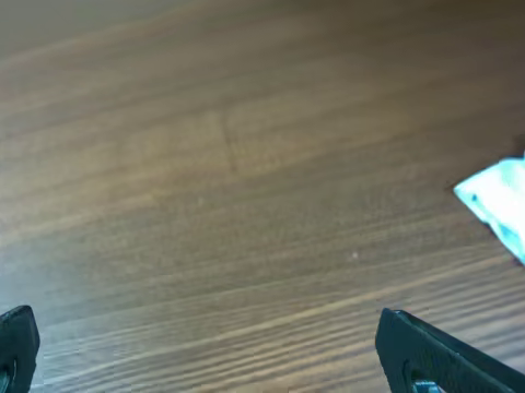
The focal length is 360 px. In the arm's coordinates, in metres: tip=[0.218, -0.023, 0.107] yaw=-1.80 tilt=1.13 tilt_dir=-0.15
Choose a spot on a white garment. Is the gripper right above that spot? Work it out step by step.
White garment: pixel (514, 194)
Going straight down, the gripper lands: below the image
Error right in the image ≈ 0.173 m
Error up in the image ≈ 0.110 m
Image right, in the arm's axes = (cos(yaw), sin(yaw)) = (cos(-1.80), sin(-1.80)) = (-0.227, -0.974)
Image up, in the arm's axes = (-sin(yaw), cos(yaw)) = (0.974, -0.227)
Move = error right × image right + error up × image up = 0.173 × (-0.227, -0.974) + 0.110 × (0.974, -0.227) = (0.068, -0.193) m
Goal = tip + move = (0.218, -0.023) + (0.068, -0.193) = (0.286, -0.216) m
Length of the move = √(0.068² + (-0.193)²) = 0.205 m
Lined up (within 0.02 m)? 0.205 ≥ 0.02, so no
